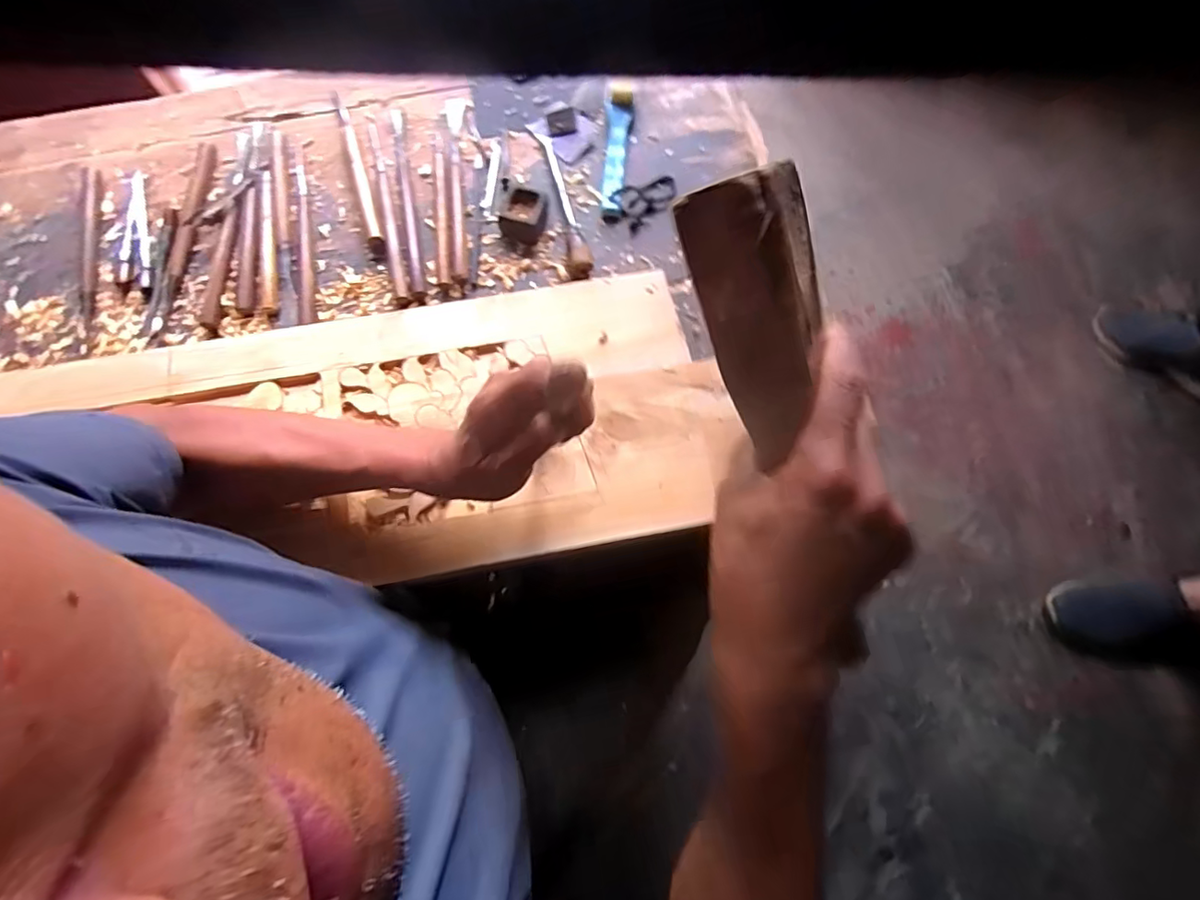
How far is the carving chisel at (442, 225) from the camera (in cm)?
64.4
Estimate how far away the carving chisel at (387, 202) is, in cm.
64.3
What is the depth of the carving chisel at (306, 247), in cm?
64.3
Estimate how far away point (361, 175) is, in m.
0.646
